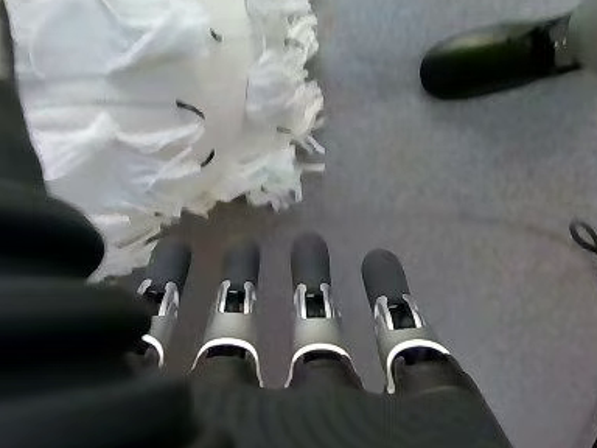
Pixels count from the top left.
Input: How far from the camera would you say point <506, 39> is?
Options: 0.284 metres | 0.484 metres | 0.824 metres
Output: 0.484 metres
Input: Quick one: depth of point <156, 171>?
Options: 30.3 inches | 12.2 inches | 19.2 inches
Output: 12.2 inches
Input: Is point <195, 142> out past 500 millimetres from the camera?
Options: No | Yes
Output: No
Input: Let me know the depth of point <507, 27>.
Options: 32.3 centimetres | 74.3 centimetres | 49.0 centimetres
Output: 49.0 centimetres
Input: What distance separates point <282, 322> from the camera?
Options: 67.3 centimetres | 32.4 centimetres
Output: 67.3 centimetres
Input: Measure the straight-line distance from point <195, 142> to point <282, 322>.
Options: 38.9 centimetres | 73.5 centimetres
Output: 38.9 centimetres
